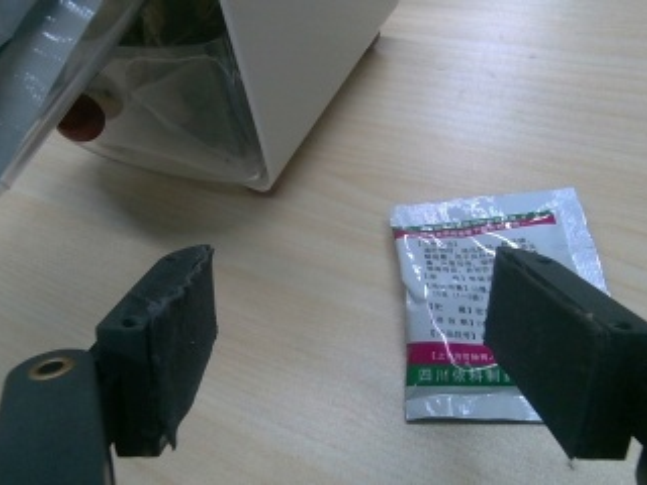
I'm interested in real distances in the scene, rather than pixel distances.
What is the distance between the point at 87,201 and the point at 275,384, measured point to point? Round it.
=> 14cm
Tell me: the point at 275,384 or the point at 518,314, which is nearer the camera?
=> The point at 518,314
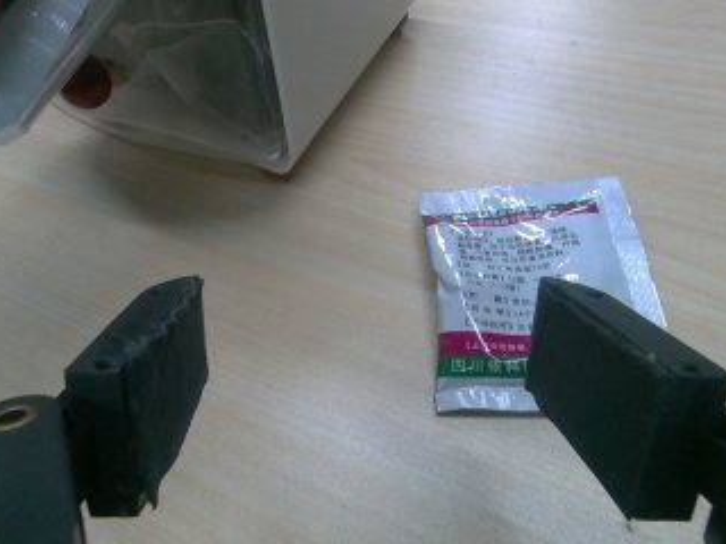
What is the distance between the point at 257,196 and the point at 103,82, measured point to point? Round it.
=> 7cm
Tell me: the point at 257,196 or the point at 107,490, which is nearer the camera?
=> The point at 107,490
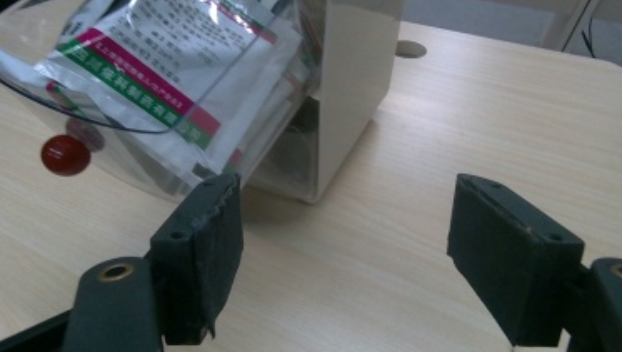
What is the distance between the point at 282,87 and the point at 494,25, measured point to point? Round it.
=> 212cm
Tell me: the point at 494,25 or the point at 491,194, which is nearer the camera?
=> The point at 491,194
